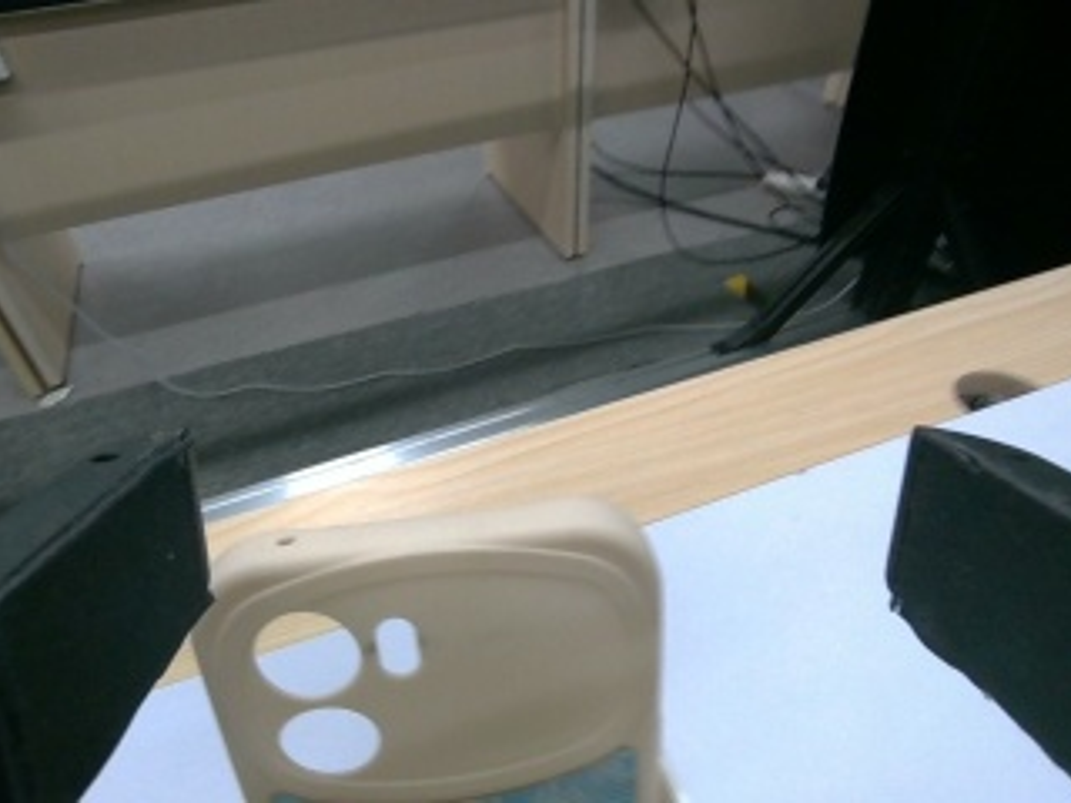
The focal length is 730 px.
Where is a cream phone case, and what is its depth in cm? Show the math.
Location: (433, 644)
Endpoints: (201, 678), (662, 647)
Size in the image = sqrt((662 - 201)^2 + (678 - 647)^2) = 462 px
True size ≈ 8.3 cm
Distance from the camera = focal length * true size / size in the image = 730 * 8.3 / 462 = 13.1 cm
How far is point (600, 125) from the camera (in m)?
2.23
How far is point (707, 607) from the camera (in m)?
0.30
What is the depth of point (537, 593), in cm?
12.3
